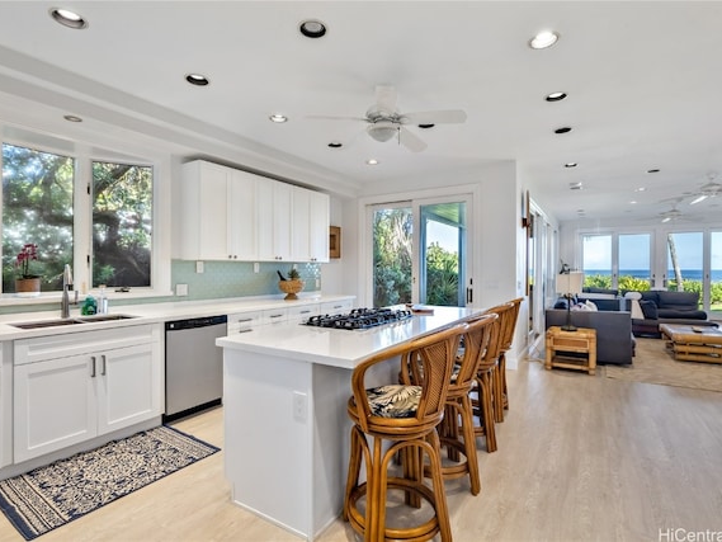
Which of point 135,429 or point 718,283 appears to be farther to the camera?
point 718,283

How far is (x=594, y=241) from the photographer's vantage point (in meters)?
10.6

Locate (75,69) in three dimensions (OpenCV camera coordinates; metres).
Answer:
(-1.89, -1.33, 2.52)

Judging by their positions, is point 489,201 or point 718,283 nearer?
point 489,201

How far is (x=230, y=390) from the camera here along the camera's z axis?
2.01 m

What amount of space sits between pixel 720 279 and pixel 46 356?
40.8 ft

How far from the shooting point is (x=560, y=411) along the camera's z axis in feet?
11.0

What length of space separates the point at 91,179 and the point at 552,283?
9.76 m

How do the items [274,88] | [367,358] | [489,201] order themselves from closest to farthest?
[367,358] → [274,88] → [489,201]

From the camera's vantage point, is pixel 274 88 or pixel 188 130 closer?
pixel 274 88

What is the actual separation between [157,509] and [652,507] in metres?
2.58

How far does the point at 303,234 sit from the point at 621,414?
381cm

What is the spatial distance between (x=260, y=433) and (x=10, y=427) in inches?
62.6

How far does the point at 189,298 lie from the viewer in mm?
4001

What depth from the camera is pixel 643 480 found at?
7.48 feet

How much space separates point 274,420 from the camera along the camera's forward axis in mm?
1848

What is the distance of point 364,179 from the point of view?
226 inches

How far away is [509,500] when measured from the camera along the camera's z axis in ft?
6.84

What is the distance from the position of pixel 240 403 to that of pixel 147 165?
2.85m

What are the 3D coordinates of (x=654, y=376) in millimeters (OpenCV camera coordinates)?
(3363, 1211, 4472)

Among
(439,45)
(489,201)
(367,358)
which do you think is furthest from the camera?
(489,201)

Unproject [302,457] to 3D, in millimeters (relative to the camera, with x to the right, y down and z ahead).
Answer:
(-269, 853, 1759)

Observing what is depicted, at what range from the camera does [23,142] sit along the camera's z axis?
297 centimetres
